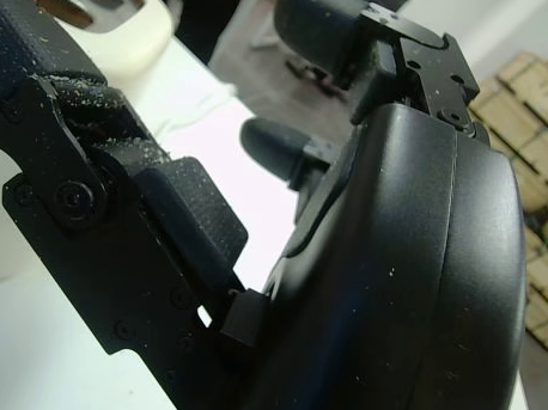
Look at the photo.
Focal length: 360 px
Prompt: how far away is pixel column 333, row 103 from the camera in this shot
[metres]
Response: 3.18 meters

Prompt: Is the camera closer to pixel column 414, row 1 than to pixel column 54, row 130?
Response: No

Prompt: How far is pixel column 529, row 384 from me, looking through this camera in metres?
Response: 2.48 meters

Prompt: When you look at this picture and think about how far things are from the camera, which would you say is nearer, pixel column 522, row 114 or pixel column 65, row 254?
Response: Pixel column 65, row 254

